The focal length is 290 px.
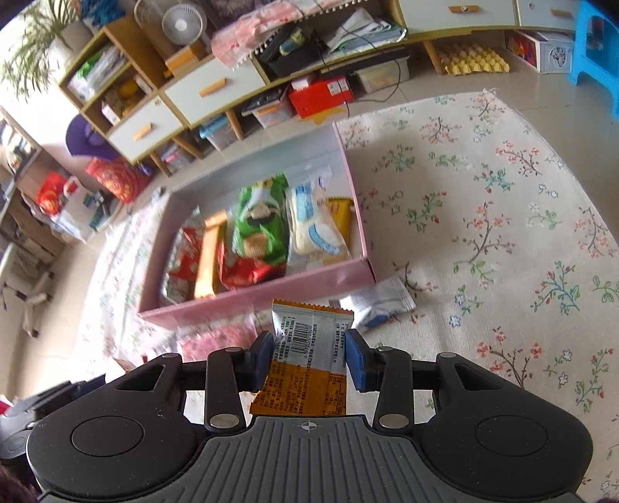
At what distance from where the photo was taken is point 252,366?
0.091 m

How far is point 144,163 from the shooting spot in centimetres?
122.3

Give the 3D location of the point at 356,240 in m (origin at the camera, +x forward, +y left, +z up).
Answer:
(0.267, -0.043, 0.025)

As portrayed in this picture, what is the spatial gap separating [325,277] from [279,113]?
40.61 inches

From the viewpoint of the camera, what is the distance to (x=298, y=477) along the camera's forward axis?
0.135ft

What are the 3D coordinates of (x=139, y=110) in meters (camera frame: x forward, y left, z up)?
(0.908, 0.702, 0.647)

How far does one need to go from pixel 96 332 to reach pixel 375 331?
0.445 m

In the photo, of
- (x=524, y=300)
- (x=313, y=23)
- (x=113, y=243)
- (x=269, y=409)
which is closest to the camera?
(x=269, y=409)

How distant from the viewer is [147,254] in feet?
1.333

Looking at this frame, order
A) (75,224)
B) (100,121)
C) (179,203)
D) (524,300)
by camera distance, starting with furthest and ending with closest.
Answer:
(75,224) > (100,121) > (179,203) > (524,300)

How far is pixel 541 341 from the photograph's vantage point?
15.9cm

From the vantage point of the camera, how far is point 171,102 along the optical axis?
2.983 ft

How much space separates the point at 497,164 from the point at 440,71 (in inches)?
36.79

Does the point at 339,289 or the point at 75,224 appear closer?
the point at 339,289

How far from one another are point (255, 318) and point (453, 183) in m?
0.236

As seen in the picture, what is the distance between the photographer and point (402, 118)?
33.3 cm

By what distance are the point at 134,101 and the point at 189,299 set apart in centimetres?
120.2

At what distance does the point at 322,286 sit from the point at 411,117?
0.264 metres

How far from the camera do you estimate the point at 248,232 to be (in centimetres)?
26.6

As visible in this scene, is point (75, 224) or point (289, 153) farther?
point (75, 224)

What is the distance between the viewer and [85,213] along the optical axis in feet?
4.547

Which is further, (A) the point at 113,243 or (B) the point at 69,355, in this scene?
(B) the point at 69,355

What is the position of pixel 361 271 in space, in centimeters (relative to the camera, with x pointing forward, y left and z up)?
(22.0, -3.9, -0.3)
